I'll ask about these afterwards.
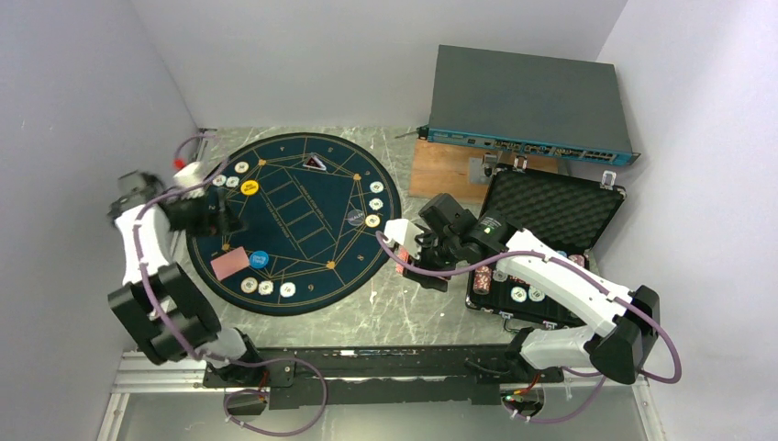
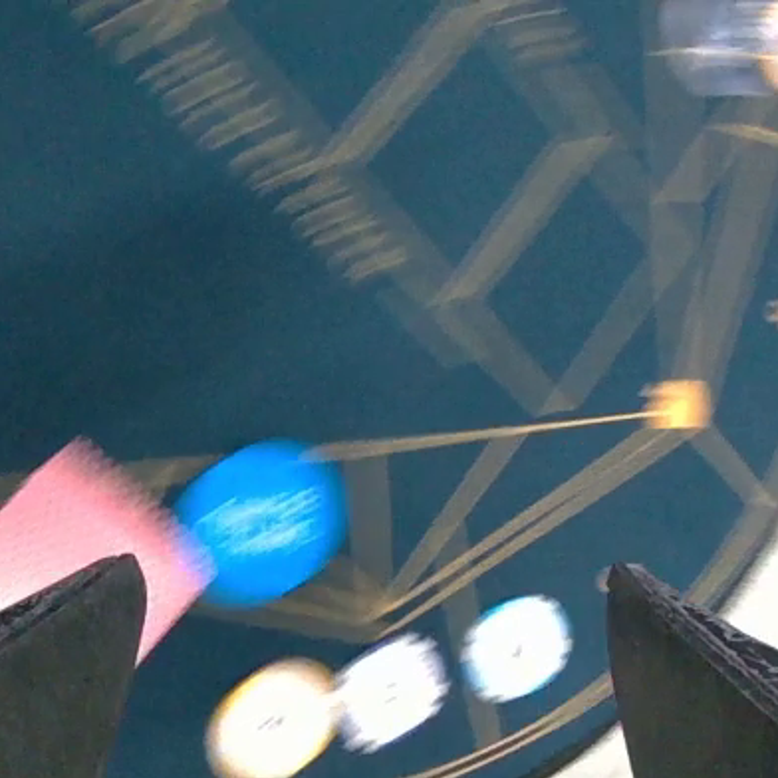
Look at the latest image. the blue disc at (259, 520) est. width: 5 centimeters
